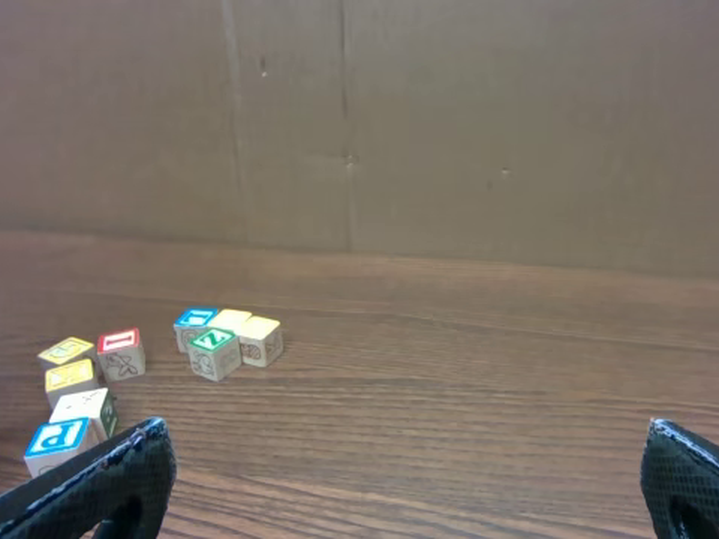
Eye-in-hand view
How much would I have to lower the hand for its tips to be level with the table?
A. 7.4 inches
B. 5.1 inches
A
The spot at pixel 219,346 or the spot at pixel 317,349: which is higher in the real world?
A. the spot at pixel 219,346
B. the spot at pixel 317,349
A
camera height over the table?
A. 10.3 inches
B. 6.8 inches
A
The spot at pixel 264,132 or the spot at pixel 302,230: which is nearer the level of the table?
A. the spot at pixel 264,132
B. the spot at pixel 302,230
B
